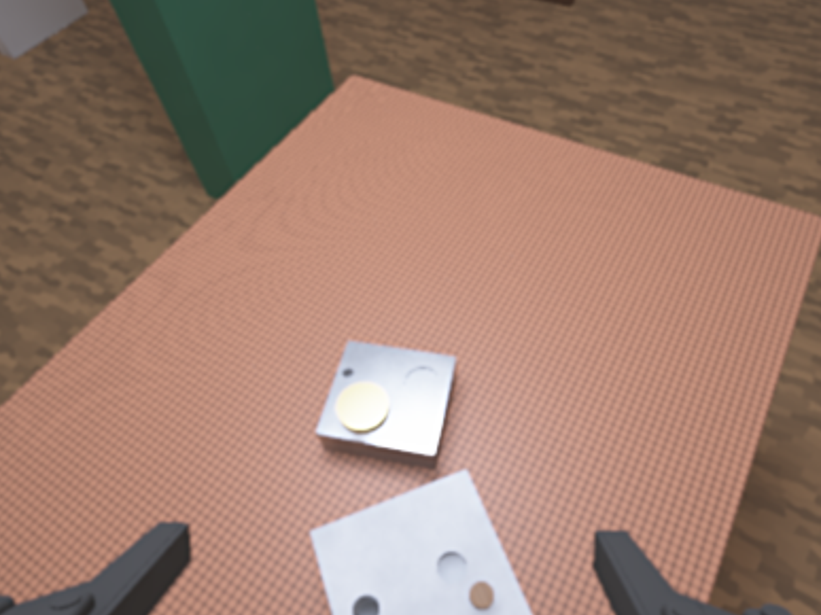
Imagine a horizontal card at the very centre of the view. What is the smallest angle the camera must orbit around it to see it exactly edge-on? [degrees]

roughly 52 degrees

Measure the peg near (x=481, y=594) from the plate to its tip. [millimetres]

roughly 9 mm

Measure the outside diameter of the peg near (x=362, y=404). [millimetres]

roughly 49 mm

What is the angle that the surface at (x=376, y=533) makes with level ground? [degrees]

roughly 0 degrees

